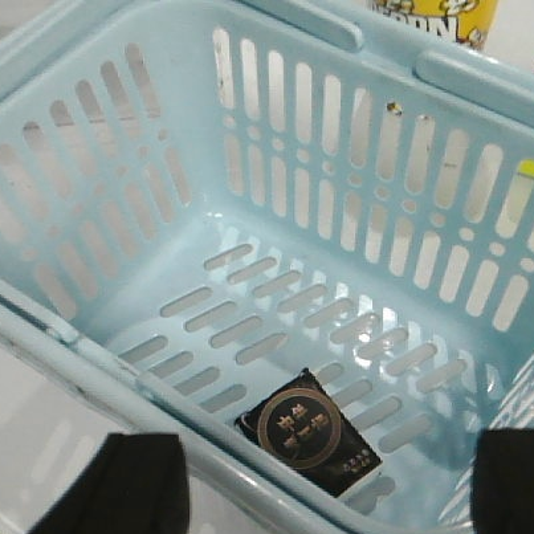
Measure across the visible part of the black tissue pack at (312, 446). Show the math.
Actual size ≈ 6.9 cm
Endpoints: (271, 395), (347, 489)
Size in pixels = √((347 − 271)² + (489 − 395)²) = 121 px
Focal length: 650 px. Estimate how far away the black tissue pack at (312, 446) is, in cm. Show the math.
Distance = focal length × actual size / size in pixels = 650 × 6.9 / 121 = 37.1 cm
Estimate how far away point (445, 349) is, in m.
0.431
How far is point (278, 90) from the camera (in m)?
0.395
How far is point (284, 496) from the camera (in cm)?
20.0
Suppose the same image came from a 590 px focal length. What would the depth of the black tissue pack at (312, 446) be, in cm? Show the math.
Distance = focal length × actual size / size in pixels = 590 × 6.9 / 121 = 33.6 cm
